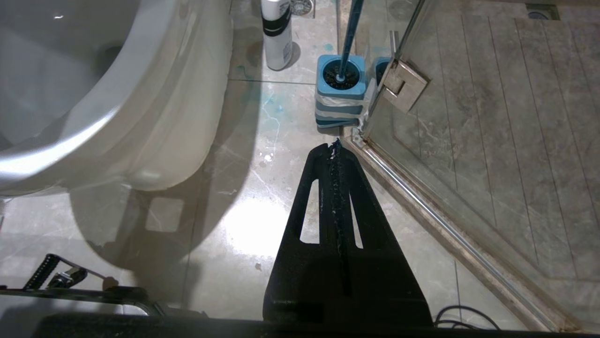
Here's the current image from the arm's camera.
From where the picture was taken, the spot at pixel (346, 139) is about 73.1 cm away.
Straight-line distance, the spot at pixel (94, 198) to the spot at pixel (61, 123): 47.3 cm.
Weighing the spot at pixel (187, 236) against the spot at pixel (579, 269) for camera distance, the nearer is the spot at pixel (579, 269).
In the comparison between the spot at pixel (61, 123) and the spot at pixel (94, 198), the closer to the camera is the spot at pixel (61, 123).
Along the camera's viewing axis, the spot at pixel (334, 110) is 67.4 cm out.
